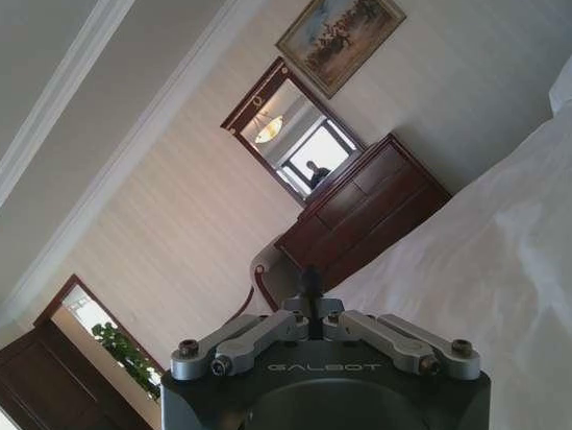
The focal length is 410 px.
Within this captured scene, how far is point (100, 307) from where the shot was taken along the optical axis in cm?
437.8

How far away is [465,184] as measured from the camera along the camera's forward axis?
3040 millimetres

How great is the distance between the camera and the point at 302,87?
3.218 m

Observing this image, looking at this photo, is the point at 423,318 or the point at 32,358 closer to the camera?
the point at 423,318

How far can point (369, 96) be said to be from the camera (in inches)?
123.15

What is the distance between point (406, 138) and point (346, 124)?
1.570 ft

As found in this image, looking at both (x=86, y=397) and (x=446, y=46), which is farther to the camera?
(x=86, y=397)

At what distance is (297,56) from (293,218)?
1.319 m

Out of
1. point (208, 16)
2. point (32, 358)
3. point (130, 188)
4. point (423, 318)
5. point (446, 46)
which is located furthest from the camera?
point (32, 358)

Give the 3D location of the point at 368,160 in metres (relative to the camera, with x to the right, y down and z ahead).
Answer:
(0.565, -0.375, 2.787)

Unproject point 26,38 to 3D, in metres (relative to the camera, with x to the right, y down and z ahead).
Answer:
(-1.407, -0.959, 2.202)

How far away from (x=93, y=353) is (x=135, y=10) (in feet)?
13.014

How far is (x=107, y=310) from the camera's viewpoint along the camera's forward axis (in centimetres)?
434.6

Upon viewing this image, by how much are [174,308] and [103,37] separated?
2578 mm

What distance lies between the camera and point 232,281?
383.8 centimetres

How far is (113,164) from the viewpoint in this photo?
3853 mm

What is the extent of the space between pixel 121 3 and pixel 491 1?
7.977ft

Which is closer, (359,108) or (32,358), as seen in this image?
(359,108)

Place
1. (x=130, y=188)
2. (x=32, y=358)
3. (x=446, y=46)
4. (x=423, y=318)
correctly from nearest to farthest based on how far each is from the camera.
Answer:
(x=423, y=318) → (x=446, y=46) → (x=130, y=188) → (x=32, y=358)

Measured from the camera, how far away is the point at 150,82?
330.9 cm

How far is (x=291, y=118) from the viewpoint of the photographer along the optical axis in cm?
330.8

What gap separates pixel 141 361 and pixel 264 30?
4.015 metres

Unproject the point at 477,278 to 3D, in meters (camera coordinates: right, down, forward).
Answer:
(0.317, 0.104, 0.668)
